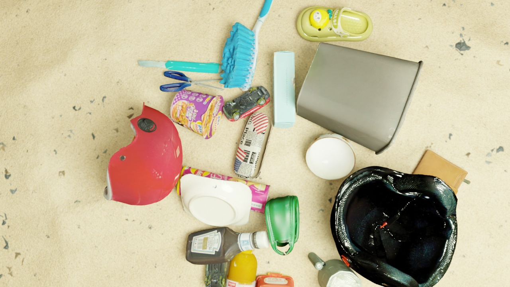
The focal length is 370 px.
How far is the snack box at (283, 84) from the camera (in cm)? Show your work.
Opposite edges: (283, 51), (284, 128)
Actual size: about 18.7 cm
Size in the image = sqrt((284 - 283)^2 + (128 - 51)^2) = 77 px
Distance = focal length * actual size / size in the image = 370 * 18.7 / 77 = 89.9 cm
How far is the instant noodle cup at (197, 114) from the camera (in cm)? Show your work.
Opposite edges: (170, 106), (220, 118)
Actual size: about 12.2 cm
Size in the image = sqrt((220 - 170)^2 + (118 - 106)^2) = 51 px
Distance = focal length * actual size / size in the image = 370 * 12.2 / 51 = 88.5 cm
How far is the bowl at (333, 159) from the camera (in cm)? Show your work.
Opposite edges: (305, 156), (355, 156)
Actual size: about 11.9 cm
Size in the image = 355 - 305 = 50 px
Distance = focal length * actual size / size in the image = 370 * 11.9 / 50 = 88.1 cm
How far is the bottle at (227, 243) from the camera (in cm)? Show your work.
Opposite edges: (186, 250), (268, 237)
Actual size: about 18.9 cm
Size in the image = sqrt((268 - 186)^2 + (250 - 237)^2) = 83 px
Distance = focal length * actual size / size in the image = 370 * 18.9 / 83 = 84.3 cm
